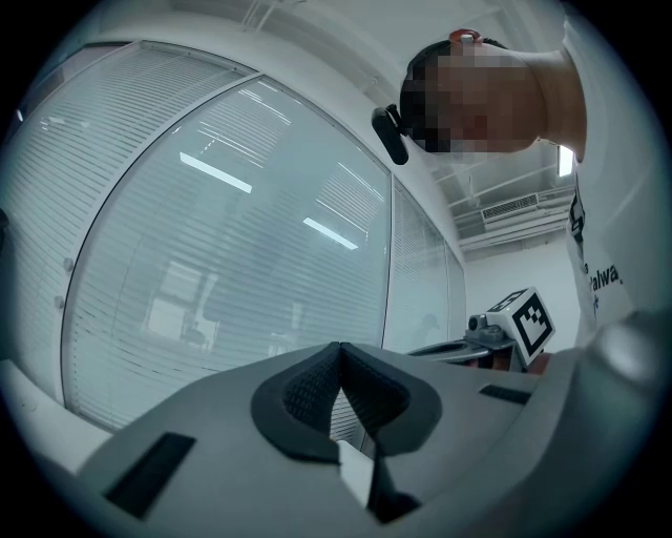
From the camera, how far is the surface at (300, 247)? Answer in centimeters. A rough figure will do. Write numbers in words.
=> fifty centimetres
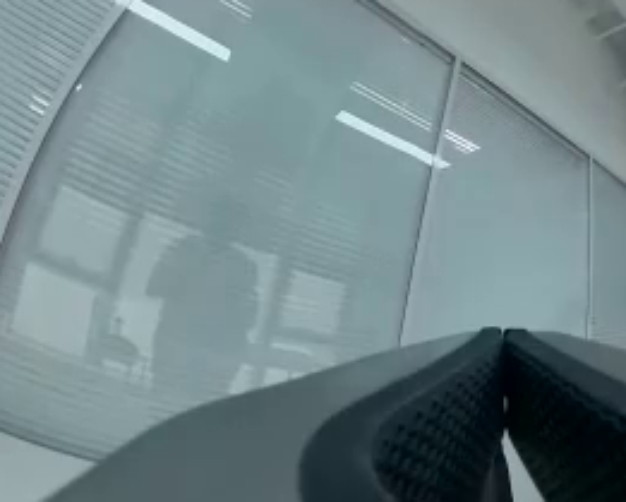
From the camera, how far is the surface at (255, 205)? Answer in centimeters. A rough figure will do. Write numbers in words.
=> one hundred two centimetres
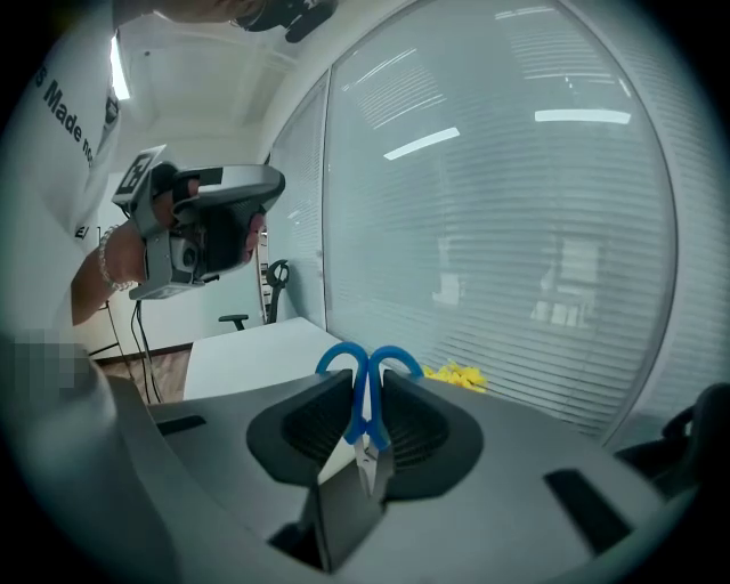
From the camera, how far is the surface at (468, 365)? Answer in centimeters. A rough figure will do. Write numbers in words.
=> thirty-seven centimetres
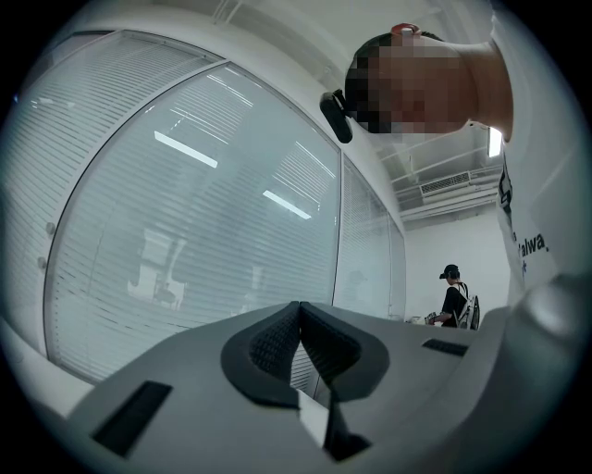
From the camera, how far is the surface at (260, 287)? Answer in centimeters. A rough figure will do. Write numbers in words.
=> forty-four centimetres
